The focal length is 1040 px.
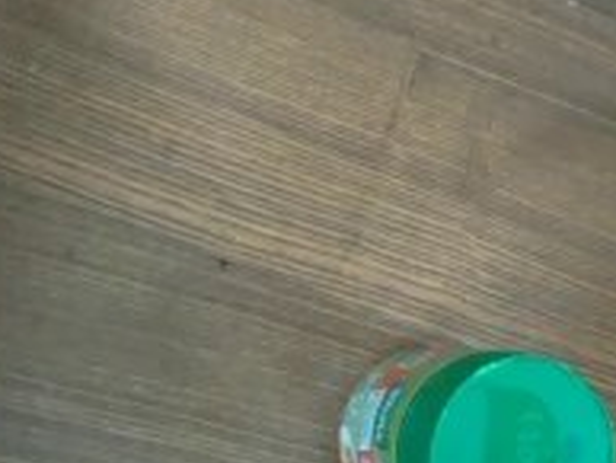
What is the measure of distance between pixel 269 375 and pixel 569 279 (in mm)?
130

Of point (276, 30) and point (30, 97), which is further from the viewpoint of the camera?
point (276, 30)

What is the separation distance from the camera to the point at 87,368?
0.36 meters

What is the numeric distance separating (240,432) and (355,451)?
0.04m

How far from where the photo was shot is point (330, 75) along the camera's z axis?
0.39m

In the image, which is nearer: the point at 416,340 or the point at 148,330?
the point at 148,330

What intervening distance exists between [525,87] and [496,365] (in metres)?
0.15

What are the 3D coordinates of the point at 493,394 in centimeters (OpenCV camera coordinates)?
(5.6, 4.9, 30.7)

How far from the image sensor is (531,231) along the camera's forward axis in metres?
0.41

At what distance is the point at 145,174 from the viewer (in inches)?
14.57

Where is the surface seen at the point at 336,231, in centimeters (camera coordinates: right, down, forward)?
(1.2, 0.0, 38.8)

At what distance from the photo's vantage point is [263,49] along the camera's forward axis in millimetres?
387

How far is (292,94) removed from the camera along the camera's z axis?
38.8 cm

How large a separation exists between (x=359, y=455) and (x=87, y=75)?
161 millimetres

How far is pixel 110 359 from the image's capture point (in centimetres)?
36.1

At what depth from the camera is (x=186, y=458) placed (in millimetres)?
365

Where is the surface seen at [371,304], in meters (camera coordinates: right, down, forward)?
(0.025, 0.028, 0.389)

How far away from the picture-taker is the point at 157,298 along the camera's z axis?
0.37 m

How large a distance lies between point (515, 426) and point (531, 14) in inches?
7.41

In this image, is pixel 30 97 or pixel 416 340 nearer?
pixel 30 97

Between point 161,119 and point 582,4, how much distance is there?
185 millimetres
